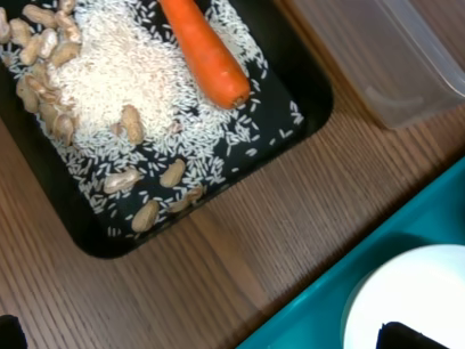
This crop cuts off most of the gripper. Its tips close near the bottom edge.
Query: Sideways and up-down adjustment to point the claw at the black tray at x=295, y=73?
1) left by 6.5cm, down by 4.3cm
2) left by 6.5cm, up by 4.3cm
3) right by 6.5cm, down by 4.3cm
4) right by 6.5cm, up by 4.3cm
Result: 4
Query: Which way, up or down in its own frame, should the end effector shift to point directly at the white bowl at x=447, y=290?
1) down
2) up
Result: 1
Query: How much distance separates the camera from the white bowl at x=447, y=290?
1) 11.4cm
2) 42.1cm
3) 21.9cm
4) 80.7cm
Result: 3
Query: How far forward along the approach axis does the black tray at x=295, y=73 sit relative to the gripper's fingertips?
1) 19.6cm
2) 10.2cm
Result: 1
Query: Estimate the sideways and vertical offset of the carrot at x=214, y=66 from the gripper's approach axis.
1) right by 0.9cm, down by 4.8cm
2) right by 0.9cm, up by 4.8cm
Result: 2
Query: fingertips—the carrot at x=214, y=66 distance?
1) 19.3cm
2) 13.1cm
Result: 1
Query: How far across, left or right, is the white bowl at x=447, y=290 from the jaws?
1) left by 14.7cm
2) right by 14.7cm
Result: 2
